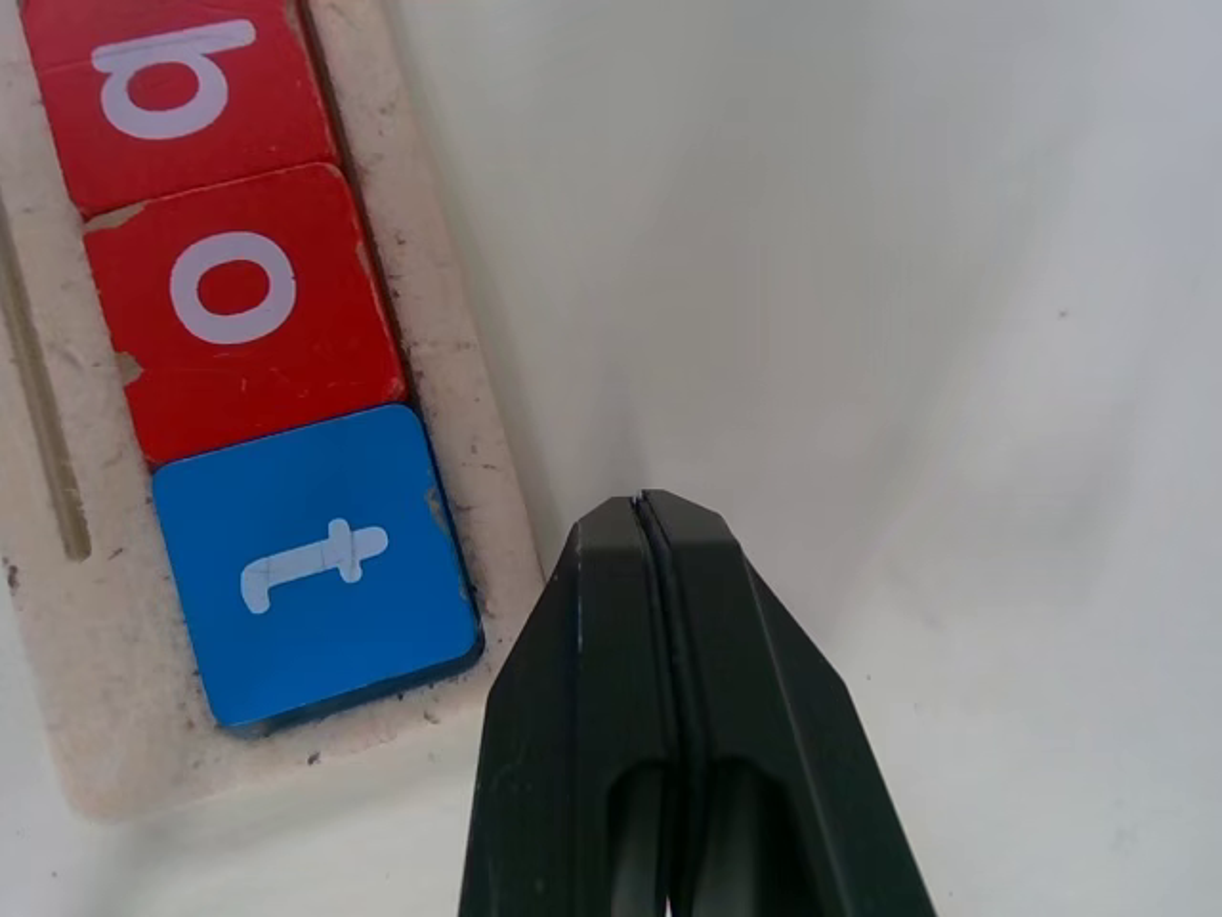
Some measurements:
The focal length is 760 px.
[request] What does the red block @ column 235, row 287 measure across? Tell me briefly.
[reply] It's about 34 mm across.
